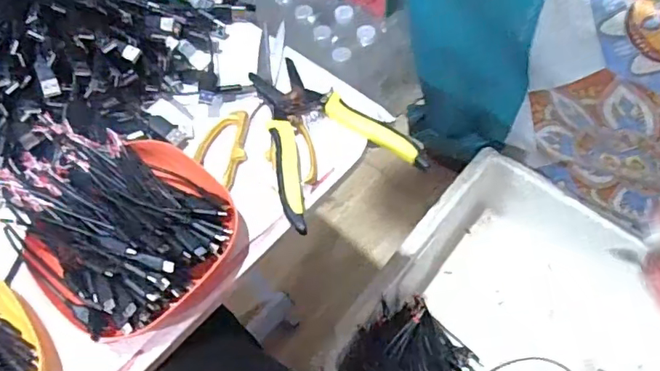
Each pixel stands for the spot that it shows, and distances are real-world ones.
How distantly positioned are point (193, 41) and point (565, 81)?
402mm

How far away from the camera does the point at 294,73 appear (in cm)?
48.4

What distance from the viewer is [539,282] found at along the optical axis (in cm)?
88.0

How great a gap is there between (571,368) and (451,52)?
19.55 inches

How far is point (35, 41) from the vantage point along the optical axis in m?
0.439

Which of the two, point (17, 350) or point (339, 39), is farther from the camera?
point (339, 39)

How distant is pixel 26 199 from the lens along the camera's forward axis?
0.402 metres

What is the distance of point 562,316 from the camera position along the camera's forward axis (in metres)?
0.855

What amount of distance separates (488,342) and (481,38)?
455 millimetres

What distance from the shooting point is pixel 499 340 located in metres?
0.844

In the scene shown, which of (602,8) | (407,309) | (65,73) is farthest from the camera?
(407,309)

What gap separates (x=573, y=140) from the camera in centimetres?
69.7

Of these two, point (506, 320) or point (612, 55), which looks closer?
point (612, 55)

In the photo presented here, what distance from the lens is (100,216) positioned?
0.393 metres

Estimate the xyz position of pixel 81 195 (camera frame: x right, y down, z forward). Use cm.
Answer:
(-18.2, 0.7, 40.3)

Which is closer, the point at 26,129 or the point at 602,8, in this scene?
the point at 26,129

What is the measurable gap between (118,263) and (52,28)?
8.62 inches

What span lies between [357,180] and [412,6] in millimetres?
363

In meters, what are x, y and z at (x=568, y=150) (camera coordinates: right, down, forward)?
(0.311, -0.045, 0.717)

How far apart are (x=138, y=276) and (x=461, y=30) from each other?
1.667 ft

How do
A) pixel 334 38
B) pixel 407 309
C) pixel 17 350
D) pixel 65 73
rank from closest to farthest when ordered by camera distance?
pixel 17 350
pixel 65 73
pixel 407 309
pixel 334 38

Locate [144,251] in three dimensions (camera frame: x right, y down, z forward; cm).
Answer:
(-12.5, 4.4, 37.0)

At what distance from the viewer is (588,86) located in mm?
591
